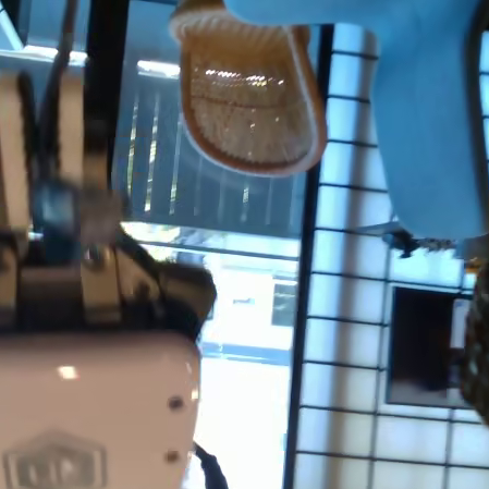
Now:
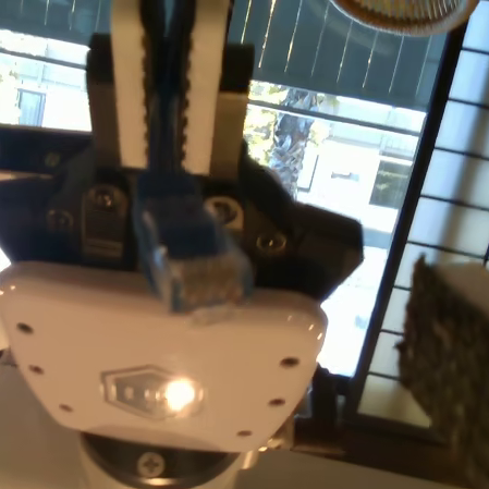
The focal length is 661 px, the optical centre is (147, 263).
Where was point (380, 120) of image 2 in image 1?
[263, 249]
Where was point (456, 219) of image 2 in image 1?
[345, 335]
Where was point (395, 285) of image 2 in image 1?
[302, 405]
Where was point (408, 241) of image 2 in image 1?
[306, 360]
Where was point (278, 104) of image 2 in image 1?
[171, 242]
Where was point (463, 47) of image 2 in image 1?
[321, 183]
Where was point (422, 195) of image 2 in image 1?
[308, 316]
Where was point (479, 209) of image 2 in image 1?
[364, 324]
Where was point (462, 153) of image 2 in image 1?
[337, 274]
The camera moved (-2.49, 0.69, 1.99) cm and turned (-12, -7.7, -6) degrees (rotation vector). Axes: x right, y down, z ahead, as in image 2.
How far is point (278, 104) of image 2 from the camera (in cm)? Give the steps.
Match in image 1: (171, 242)
Lens distortion: small
Without the rotation = (171, 242) rotated by (12, 7.7, 6) degrees = (273, 107)
Shift in x = 273 − 278 = -5 px, too small to triangulate
Estimated depth ≈ 261.4 cm
